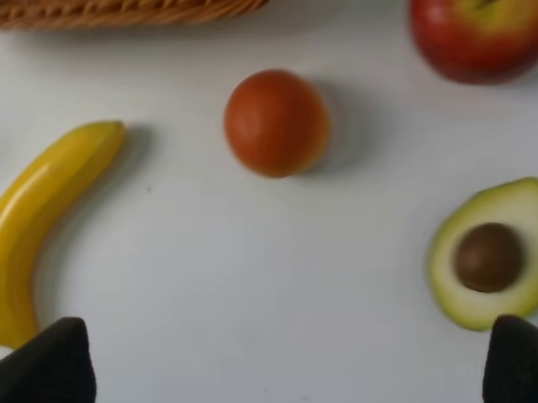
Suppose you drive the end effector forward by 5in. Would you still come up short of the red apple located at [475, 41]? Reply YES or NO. YES.
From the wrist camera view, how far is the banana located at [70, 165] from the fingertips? 0.262m in a straight line.
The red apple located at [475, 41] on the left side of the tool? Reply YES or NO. NO.
